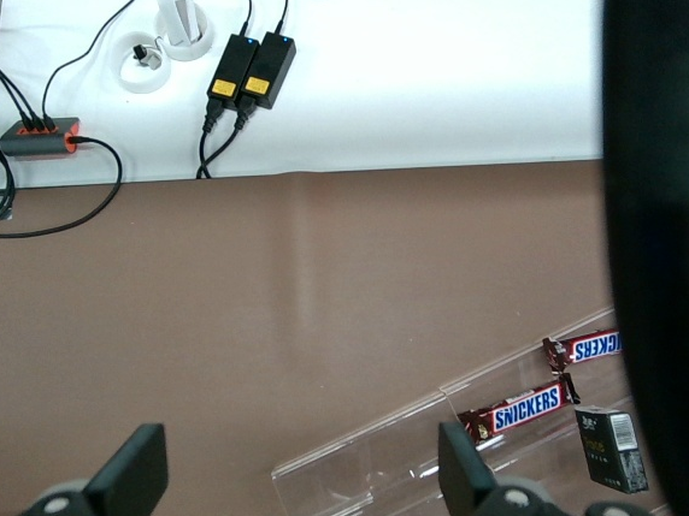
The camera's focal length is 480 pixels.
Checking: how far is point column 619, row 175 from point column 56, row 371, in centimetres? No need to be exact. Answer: 71 centimetres
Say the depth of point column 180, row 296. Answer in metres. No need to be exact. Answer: 0.60 metres
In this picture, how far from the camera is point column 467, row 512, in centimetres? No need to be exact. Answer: 11 centimetres
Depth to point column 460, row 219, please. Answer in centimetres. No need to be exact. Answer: 65 centimetres
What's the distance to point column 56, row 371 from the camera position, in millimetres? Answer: 579 millimetres
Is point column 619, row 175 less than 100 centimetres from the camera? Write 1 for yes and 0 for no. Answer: 1
